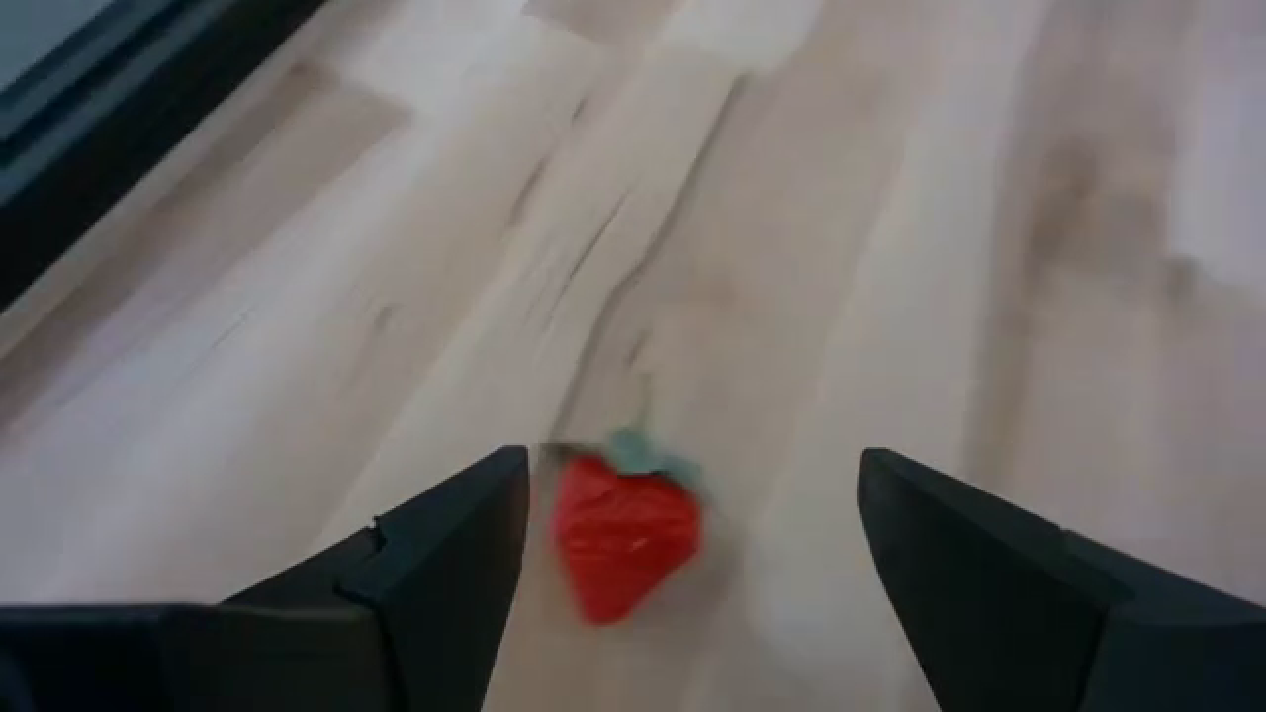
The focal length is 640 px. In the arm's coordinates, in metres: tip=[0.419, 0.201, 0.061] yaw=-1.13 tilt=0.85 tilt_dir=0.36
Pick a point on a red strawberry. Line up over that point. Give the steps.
Red strawberry: pixel (626, 517)
Where the gripper would land: (679, 508)
Error right in the image ≈ -0.011 m
Error up in the image ≈ -0.002 m
Image right, in the arm's axes = (cos(yaw), sin(yaw)) = (cos(-1.13), sin(-1.13)) = (0.427, -0.904)
Image up, in the arm's axes = (-sin(yaw), cos(yaw)) = (0.904, 0.427)
Move = error right · image right + error up · image up = -0.011 · (0.427, -0.904) + (-0.002) · (0.904, 0.427) = (-0.007, 0.009) m
Target = tip + move = (0.419, 0.201) + (-0.007, 0.009) = (0.412, 0.210) m
Distance to move = √((-0.007)² + 0.009²) = 0.011 m
Lined up to begin with (within 0.02 m)? 0.011 < 0.02, so yes
